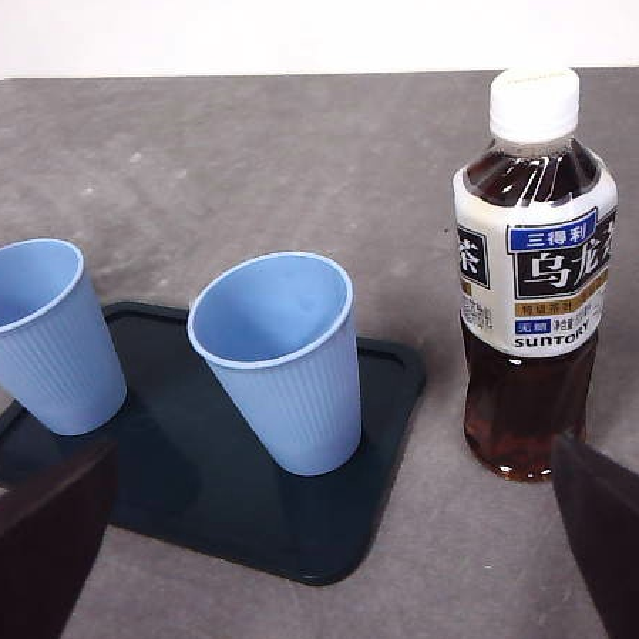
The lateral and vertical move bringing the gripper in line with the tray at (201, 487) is 8 centimetres left and 16 centimetres down.
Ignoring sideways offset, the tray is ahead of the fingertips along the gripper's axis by 20 centimetres.
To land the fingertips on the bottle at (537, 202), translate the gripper 7 centimetres right, 2 centimetres up and 12 centimetres forward.
